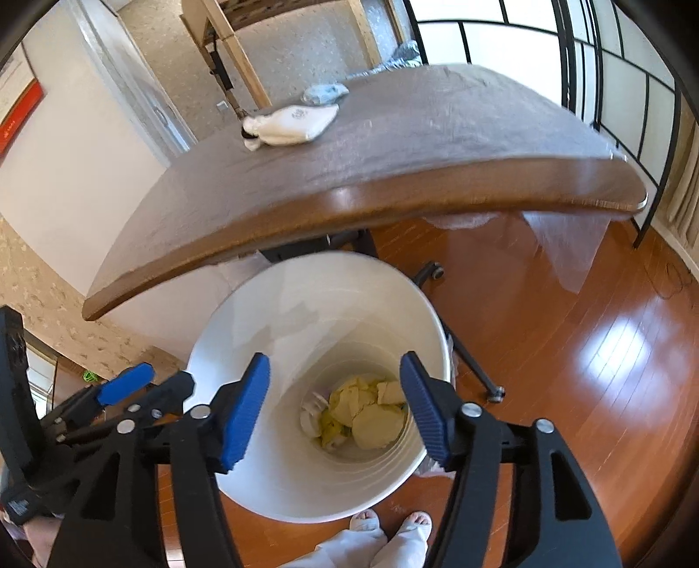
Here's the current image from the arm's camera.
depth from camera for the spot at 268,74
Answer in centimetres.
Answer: 197.3 cm
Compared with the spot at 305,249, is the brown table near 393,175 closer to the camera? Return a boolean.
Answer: true
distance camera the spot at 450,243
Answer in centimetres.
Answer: 117.4 cm
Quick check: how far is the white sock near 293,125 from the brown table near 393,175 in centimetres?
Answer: 15.2 cm
